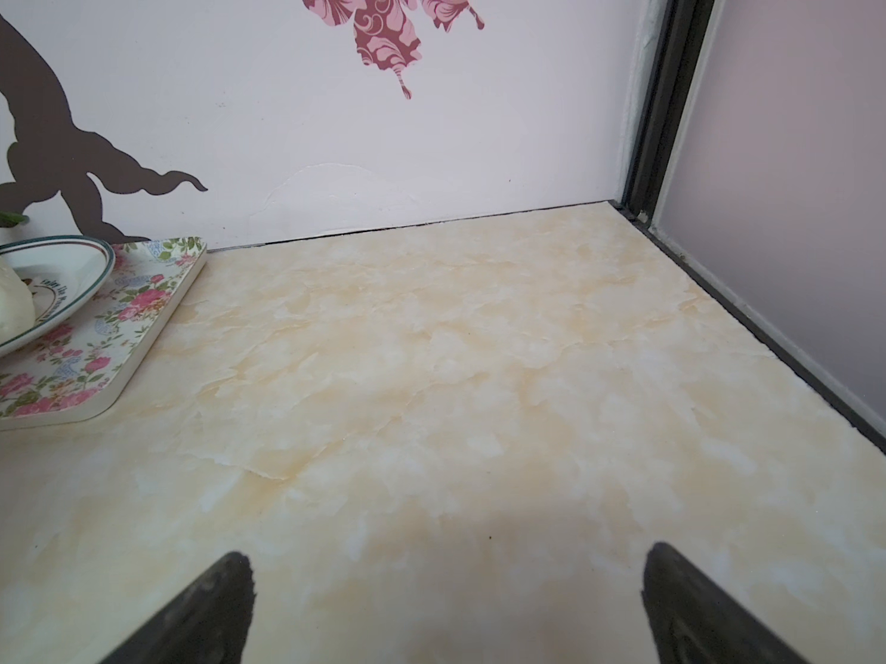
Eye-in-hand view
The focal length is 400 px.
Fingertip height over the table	0.09 meters
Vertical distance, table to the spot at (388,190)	0.02 meters
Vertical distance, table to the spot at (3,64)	0.16 meters
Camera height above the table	0.19 meters
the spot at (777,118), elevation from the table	0.10 meters
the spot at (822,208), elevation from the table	0.06 meters
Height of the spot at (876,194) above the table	0.08 meters
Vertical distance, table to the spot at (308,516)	0.00 meters
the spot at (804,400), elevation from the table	0.00 meters
